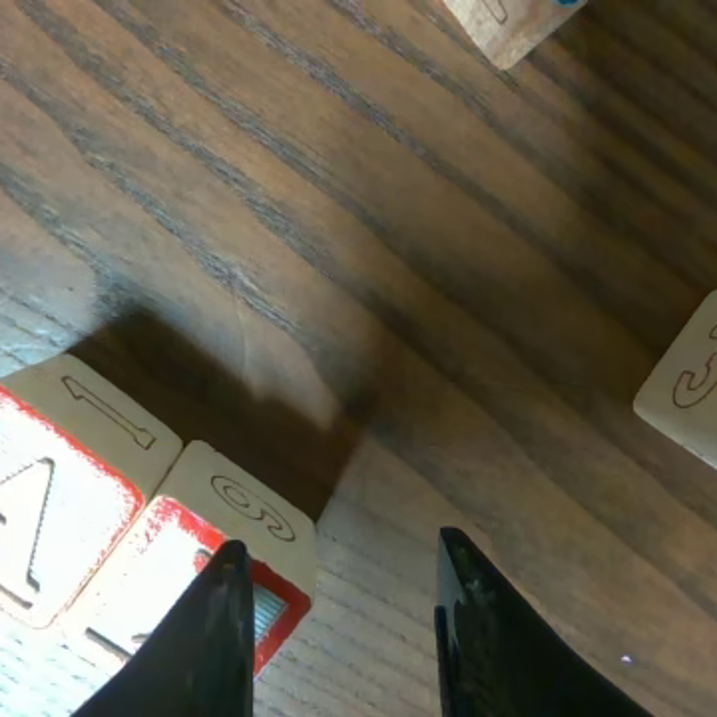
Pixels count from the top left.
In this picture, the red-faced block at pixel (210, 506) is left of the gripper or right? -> Left.
